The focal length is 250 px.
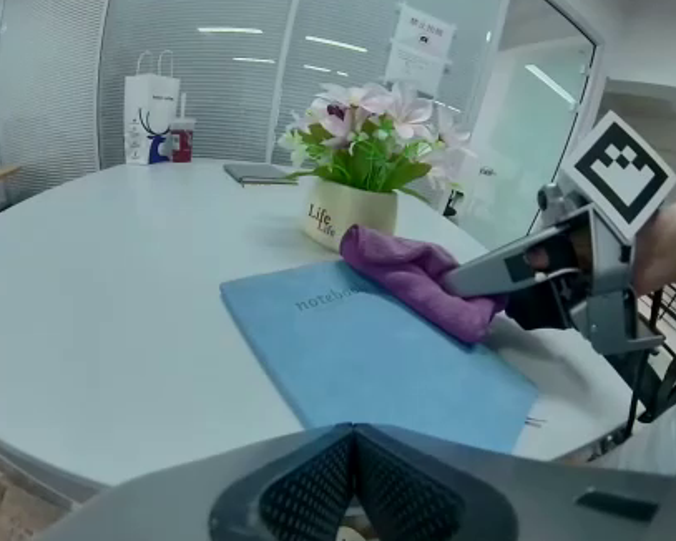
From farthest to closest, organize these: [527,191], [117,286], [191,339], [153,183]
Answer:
[527,191] > [153,183] > [117,286] > [191,339]

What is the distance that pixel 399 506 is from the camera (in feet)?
0.19

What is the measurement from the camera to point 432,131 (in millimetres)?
230

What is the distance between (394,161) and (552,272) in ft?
0.60

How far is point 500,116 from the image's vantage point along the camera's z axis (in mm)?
1721

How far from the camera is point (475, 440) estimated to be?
0.10m

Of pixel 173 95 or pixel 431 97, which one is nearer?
pixel 173 95

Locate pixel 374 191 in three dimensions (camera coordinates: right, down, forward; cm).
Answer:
(4.2, -9.3, 28.7)

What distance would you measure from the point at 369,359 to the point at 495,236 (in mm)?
2418

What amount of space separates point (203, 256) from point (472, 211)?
262.2 cm

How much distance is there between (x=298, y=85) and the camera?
1.18 m

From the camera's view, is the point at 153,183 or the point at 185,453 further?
the point at 153,183

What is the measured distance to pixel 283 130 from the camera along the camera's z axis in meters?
1.29

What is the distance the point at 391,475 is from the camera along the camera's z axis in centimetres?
6.5

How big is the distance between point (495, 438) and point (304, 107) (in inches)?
59.83

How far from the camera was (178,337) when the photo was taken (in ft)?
0.47

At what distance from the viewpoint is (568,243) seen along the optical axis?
139 millimetres

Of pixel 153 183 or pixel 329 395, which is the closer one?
pixel 329 395

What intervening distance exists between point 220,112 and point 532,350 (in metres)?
1.60

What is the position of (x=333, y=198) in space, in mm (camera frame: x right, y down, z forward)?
(-6, -84, 287)

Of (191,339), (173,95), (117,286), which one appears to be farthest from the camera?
(173,95)

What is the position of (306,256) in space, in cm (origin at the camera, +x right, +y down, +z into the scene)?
(-3.5, -1.6, 28.1)

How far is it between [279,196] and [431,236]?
0.30 metres
